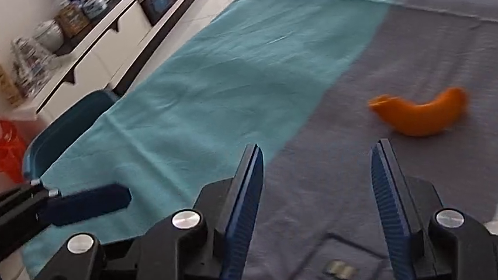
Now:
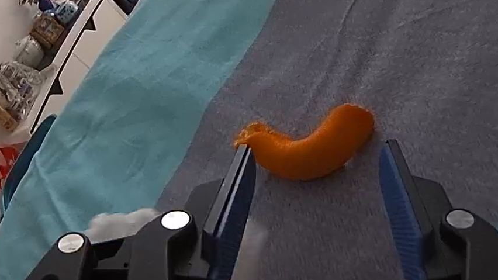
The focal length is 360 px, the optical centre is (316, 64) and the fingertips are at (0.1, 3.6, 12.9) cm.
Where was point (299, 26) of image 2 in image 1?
[403, 41]
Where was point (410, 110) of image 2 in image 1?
[488, 99]
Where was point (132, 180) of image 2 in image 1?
[246, 137]
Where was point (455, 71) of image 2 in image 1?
out of view
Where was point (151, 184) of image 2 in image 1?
[270, 140]
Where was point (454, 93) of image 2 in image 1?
out of view
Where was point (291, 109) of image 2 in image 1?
[402, 94]
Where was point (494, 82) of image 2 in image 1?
out of view
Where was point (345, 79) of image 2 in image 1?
[442, 79]
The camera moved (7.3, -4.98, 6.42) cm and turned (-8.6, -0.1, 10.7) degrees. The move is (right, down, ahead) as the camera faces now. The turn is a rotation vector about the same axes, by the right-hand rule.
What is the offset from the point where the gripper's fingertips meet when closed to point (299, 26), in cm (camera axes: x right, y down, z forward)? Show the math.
In image 1: (403, 41)
Lens distortion: small
Corrected for the turn = (403, 41) rotated by (8.6, 0.1, -10.7) degrees = (395, -30)
Shift in x = 395 - 299 = 96 px
Pixels from centre = 395 - 316 = 79 px
Depth = (focal length * move right - pixels from centre * move ahead) / shift = (360 * 7.3 - 79 * 6.42) / 96 = (2628 - 507.18) / 96 = 2120.82 / 96 = 22.1 cm
Right of the camera = (x - centre x) * depth / focal length = (299 - 316) * 22.1 / 360 = -1.0 cm
Down from the camera = (y - centre y) * depth / focal length = (26 - 64) * 22.1 / 360 = -2.3 cm
From the fingertips = (right, down, depth) - fingertips = (-1.0, -2.3, 22.1) - (0.1, 3.6, 12.9) = (-1.1, -5.9, 9.2) cm
Between the fingers? no
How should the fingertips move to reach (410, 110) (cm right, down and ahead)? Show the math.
In image 1: (488, 99)
Lens distortion: large, but it has little effect on this depth
Corrected for the turn = (488, 99) rotated by (8.6, 0.1, -10.7) degrees = (488, 12)
Shift in y = 12 - 110 = -98 px
Pixels from centre = 12 - 64 = -52 px
Depth = (focal length * move down - pixels from centre * move ahead) / shift = (360 * (-4.98) - (-52) * 6.42) / (-98) = (-1792.8 - (-333.84)) / (-98) = -1458.96 / (-98) = 14.9 cm
Right of the camera = (x - centre x) * depth / focal length = (410 - 316) * 14.9 / 360 = 3.9 cm
Down from the camera = (y - centre y) * depth / focal length = (110 - 64) * 14.9 / 360 = 1.9 cm
From the fingertips = (right, down, depth) - fingertips = (3.9, 1.9, 14.9) - (0.1, 3.6, 12.9) = (3.8, -1.7, 2.0) cm
Between the fingers? no
